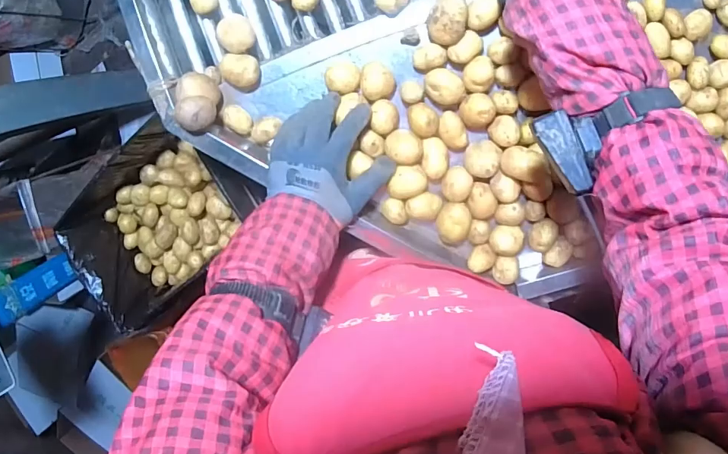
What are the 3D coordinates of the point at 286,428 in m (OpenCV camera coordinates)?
(-0.043, 0.108, 0.234)

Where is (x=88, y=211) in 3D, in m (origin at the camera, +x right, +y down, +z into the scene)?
(-0.569, -0.032, 0.846)

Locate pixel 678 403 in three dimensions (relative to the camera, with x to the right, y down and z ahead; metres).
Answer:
(0.177, 0.102, 0.209)

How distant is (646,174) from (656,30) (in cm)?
28.5

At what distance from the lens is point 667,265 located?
0.856ft

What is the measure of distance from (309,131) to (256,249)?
5.93 inches

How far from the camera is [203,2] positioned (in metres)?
0.499

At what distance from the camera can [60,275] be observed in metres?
0.841

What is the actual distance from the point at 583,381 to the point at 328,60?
1.484 feet

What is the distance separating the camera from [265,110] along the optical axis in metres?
0.561

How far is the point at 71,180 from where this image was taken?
3.522 feet

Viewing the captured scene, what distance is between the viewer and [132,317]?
854 millimetres

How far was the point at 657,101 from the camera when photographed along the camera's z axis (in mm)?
303

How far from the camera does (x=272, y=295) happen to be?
42.8cm

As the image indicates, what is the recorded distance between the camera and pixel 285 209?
482 mm
